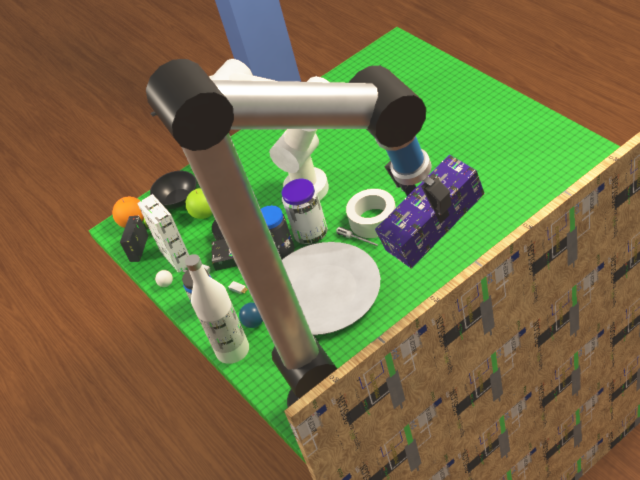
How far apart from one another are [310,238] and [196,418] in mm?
1139

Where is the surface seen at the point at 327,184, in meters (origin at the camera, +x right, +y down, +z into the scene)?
(0.019, -0.138, 2.439)

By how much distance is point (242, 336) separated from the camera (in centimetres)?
211.9

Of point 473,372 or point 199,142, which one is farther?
point 473,372

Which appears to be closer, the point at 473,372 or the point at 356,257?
the point at 473,372

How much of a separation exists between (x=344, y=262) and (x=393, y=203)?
184 mm

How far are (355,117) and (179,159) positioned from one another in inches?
105.41

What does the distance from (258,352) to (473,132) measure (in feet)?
2.65

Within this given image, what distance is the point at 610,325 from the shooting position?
240.9cm

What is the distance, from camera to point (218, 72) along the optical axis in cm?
238.0

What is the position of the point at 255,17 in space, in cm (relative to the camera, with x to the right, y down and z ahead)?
(-22.5, -77.6, 342.8)

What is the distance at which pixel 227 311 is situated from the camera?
6.691 feet

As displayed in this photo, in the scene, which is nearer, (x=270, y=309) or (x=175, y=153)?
(x=270, y=309)

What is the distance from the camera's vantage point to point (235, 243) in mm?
1601

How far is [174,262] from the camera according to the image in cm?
233.4

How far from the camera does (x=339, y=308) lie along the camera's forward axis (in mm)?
2178

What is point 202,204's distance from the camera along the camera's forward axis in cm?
242.0
